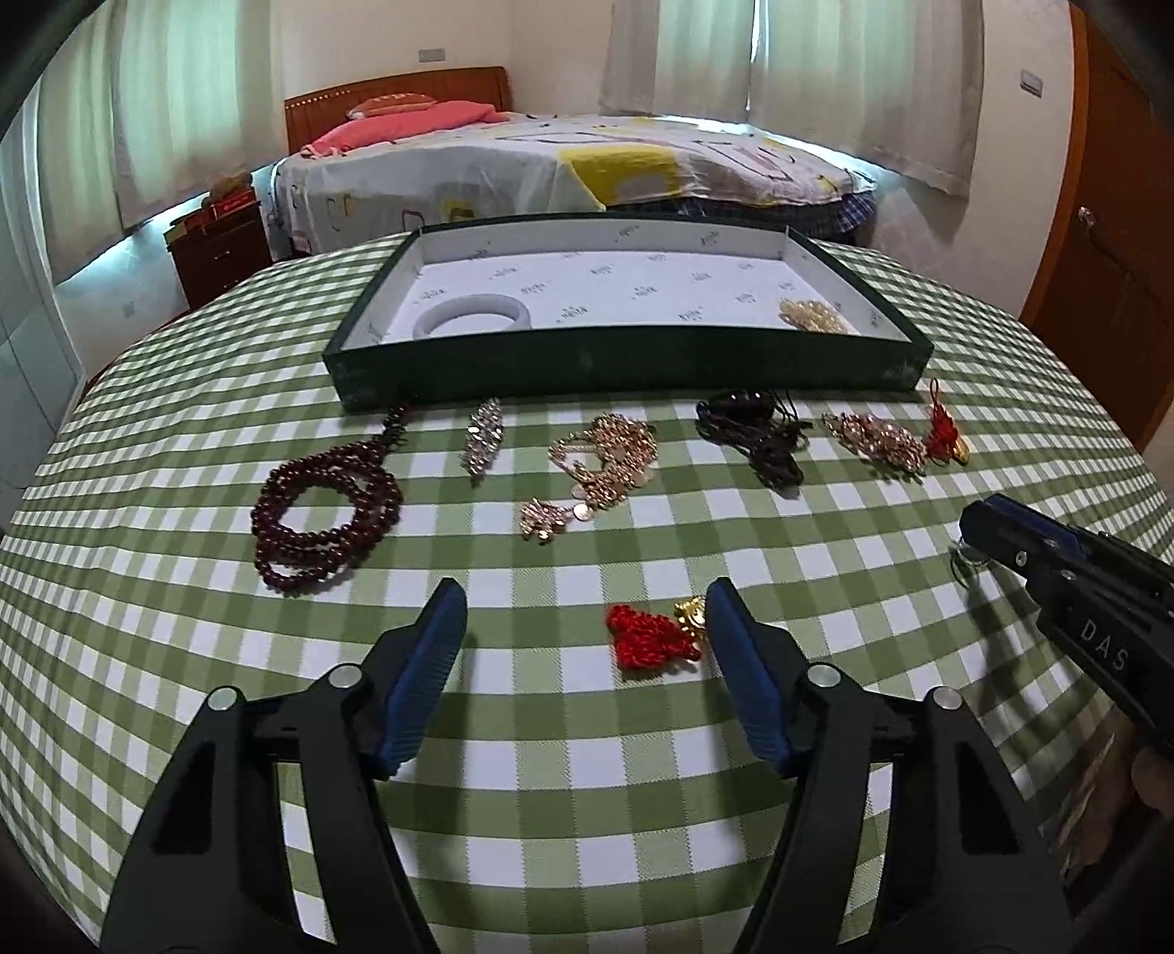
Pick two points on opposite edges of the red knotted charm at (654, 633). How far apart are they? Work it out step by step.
Actual size ≈ 2.2 cm
Opposite edges: (611, 643), (686, 626)
Size in the image = √((686 − 611)² + (643 − 626)²) = 77 px
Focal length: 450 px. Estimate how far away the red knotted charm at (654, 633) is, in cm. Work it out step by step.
Distance = focal length × actual size ÷ size in the image = 450 × 2.2 ÷ 77 = 12.9 cm
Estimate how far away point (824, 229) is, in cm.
106.6
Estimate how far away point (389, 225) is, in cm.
79.3
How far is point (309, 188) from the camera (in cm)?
109.0
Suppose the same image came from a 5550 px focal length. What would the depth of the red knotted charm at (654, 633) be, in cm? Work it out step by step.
Distance = focal length × actual size ÷ size in the image = 5550 × 2.2 ÷ 77 = 158.6 cm
